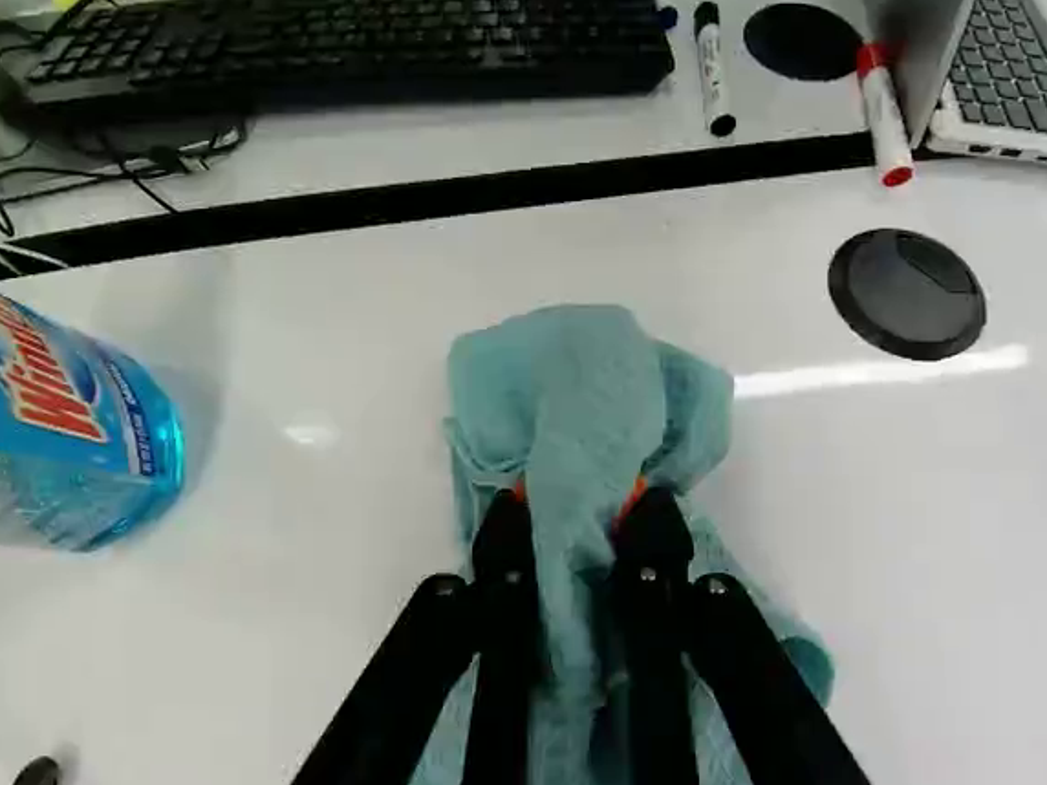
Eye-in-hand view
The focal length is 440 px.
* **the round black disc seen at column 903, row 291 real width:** 0.092 m
